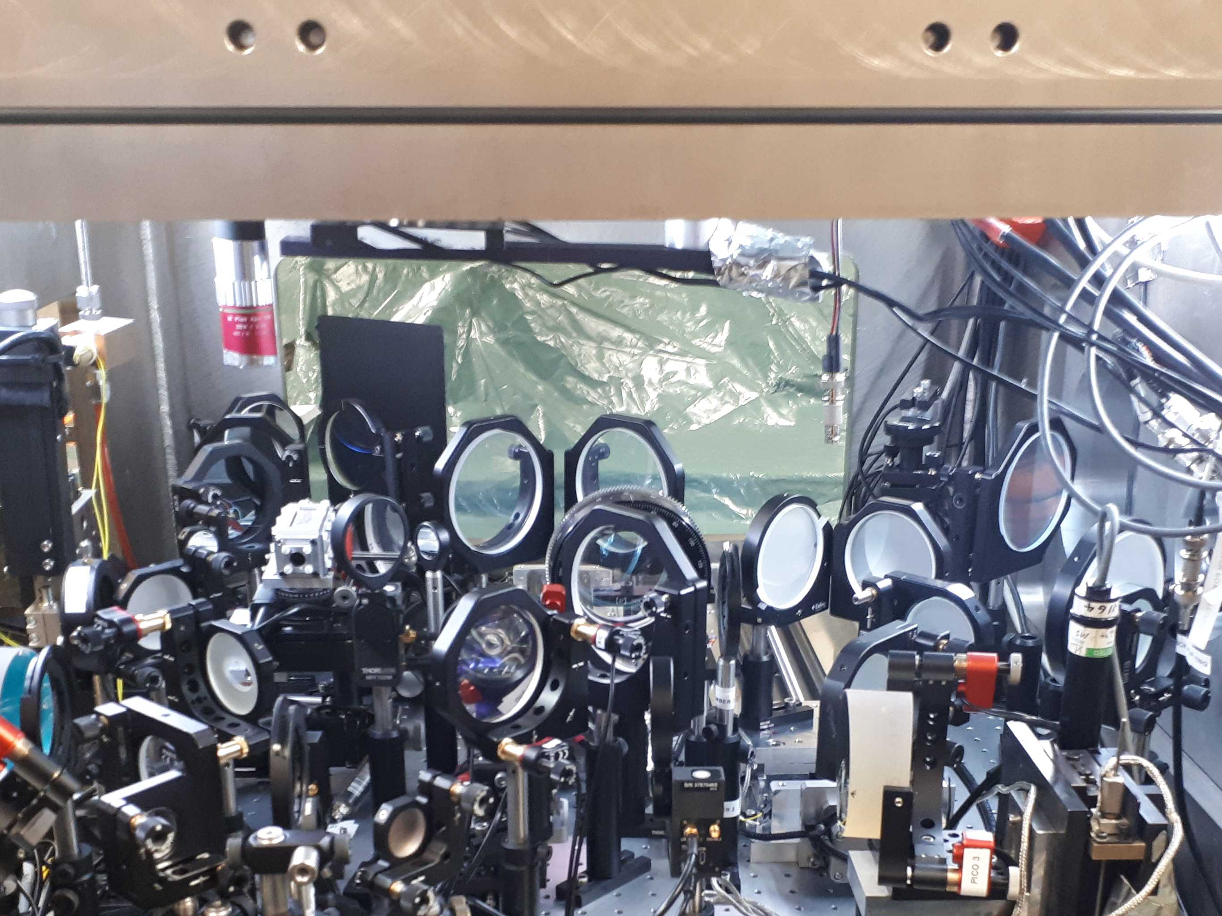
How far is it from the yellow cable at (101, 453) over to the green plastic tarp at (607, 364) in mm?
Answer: around 601mm
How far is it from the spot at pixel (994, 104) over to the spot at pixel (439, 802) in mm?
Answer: around 408mm
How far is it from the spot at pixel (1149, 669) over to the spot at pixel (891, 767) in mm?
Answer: around 241mm
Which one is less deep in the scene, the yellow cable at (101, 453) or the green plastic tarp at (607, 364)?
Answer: the yellow cable
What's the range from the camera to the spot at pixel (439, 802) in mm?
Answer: around 955mm
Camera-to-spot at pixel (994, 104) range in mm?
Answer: around 767mm
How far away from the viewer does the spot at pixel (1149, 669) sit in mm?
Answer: around 1229mm
